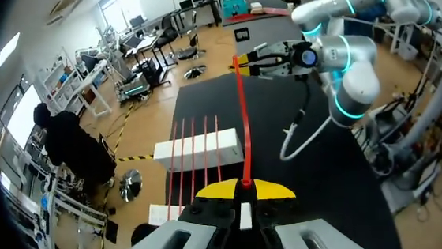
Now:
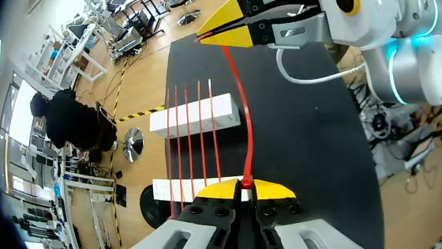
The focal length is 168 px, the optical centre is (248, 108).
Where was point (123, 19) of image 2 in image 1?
[133, 64]
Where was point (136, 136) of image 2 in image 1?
[134, 178]
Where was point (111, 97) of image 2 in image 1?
[113, 136]
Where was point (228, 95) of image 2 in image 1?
[233, 130]
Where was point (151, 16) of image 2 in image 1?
[159, 67]
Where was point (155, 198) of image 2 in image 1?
[151, 223]
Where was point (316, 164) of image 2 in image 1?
[321, 196]
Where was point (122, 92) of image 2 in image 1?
[125, 133]
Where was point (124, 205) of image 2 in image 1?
[113, 242]
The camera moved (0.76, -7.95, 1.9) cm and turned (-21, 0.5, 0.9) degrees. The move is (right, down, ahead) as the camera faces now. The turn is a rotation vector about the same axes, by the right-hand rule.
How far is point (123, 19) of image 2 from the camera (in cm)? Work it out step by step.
Same point in image 1: (133, 64)
Lens distortion: too large to triangulate
Estimated depth ≈ 271.4 cm
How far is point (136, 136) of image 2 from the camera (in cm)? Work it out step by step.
Same point in image 1: (134, 178)
Lens distortion: too large to triangulate
Estimated depth ≈ 148.9 cm
